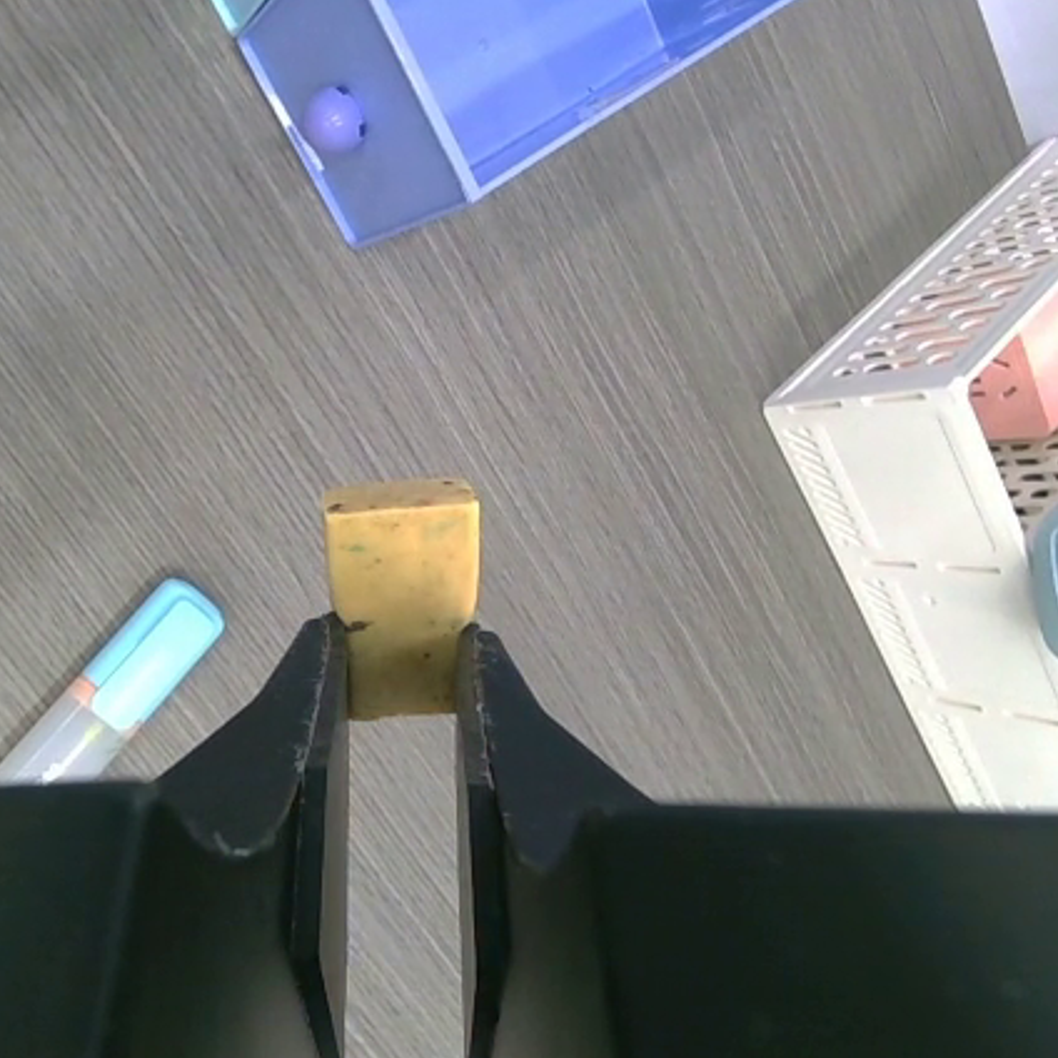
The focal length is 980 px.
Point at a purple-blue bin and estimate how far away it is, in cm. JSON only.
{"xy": [550, 31], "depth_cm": 35.6}
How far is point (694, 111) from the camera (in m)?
0.394
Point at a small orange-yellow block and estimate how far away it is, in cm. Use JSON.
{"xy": [402, 572], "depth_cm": 13.5}
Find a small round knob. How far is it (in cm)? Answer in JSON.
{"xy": [338, 116], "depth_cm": 27.5}
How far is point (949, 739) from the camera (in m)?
0.459
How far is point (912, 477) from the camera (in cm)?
37.7
